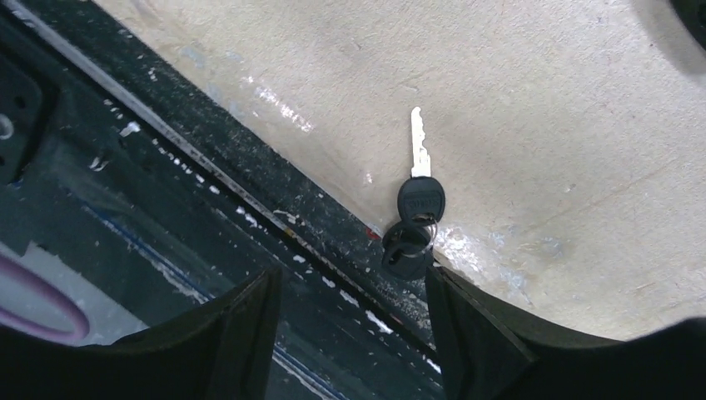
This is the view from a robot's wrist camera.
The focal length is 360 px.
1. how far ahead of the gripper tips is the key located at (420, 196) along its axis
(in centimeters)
3.7 cm or so.
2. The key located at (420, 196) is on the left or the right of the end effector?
Confirmed: right.
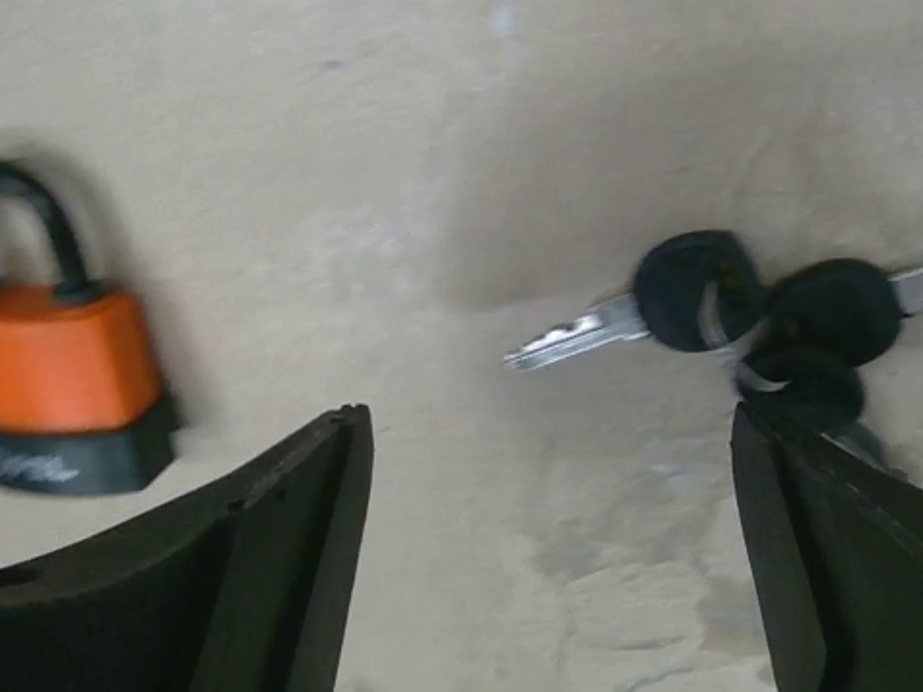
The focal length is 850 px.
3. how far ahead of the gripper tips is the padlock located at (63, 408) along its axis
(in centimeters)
1.5 cm or so.
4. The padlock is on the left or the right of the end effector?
Confirmed: left.
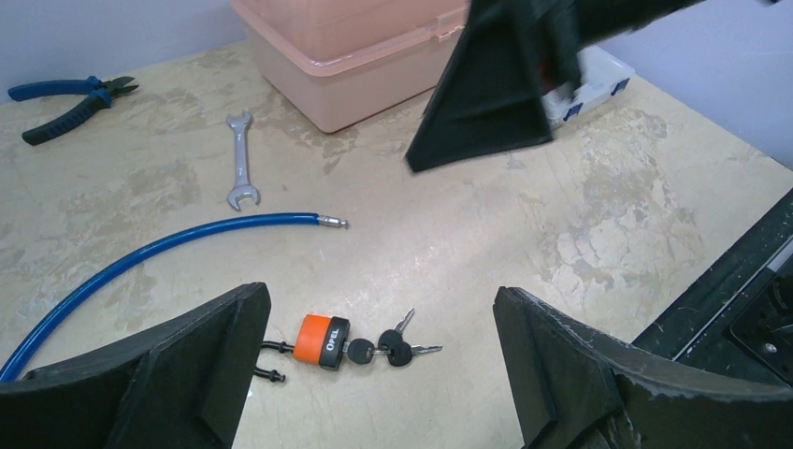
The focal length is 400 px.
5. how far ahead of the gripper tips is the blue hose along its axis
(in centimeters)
20.9 cm or so.
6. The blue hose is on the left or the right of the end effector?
Confirmed: left.
